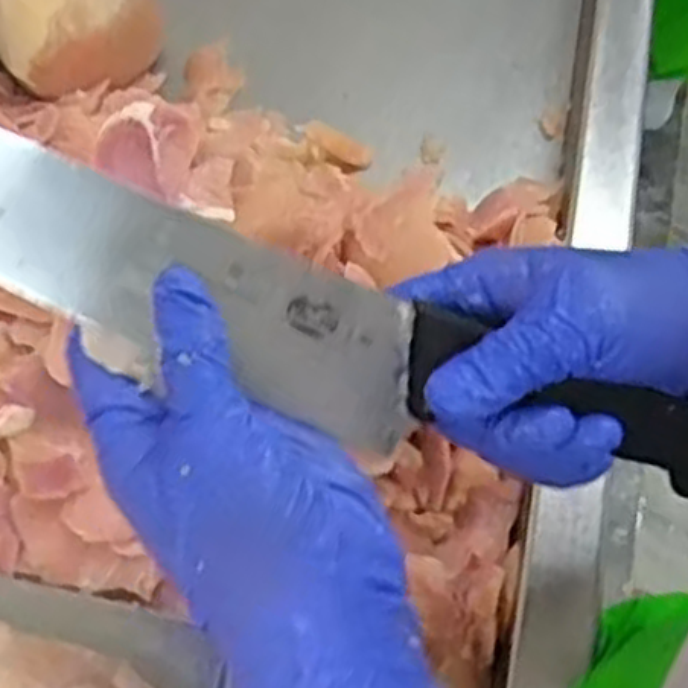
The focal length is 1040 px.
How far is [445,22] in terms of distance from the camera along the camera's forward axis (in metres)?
0.75

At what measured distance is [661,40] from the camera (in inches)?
55.32

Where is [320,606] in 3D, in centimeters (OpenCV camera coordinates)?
(-0.6, 6.9, 28.6)

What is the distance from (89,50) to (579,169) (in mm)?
305

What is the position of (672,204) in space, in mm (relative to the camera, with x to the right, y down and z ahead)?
(506, -216, 1595)

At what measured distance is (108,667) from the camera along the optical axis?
35.8 centimetres

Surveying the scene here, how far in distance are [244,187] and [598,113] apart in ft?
0.73

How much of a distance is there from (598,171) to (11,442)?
0.37 meters

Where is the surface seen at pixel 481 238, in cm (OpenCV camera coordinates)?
(7.8, -6.0, 58.5)

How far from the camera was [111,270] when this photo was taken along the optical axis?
326 millimetres

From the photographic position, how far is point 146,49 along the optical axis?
0.63 meters

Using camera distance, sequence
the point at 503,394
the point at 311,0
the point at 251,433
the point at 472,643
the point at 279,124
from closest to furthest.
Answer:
the point at 251,433 → the point at 503,394 → the point at 472,643 → the point at 279,124 → the point at 311,0

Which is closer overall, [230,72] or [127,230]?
[127,230]

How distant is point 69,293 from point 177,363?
0.04m

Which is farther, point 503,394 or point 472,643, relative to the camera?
point 472,643

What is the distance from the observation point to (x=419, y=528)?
1.752 ft

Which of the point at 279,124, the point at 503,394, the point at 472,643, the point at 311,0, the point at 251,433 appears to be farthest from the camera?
the point at 311,0

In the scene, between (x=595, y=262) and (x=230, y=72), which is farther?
(x=230, y=72)

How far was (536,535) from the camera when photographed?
0.51 metres

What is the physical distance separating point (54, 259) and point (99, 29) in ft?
1.06

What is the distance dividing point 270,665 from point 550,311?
0.14 m

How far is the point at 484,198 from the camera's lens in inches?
24.95

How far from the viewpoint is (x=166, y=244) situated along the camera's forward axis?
0.33 metres
